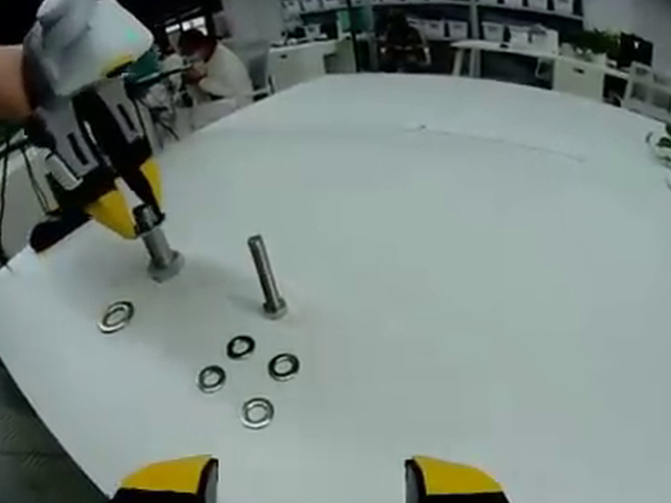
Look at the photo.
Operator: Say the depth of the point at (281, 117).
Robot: 0.713 meters.
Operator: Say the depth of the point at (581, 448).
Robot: 0.140 meters.
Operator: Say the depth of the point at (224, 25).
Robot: 4.191 meters.
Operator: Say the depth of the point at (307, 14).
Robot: 4.717 meters.
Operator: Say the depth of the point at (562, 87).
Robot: 2.145 meters.
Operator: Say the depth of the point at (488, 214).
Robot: 0.327 meters.
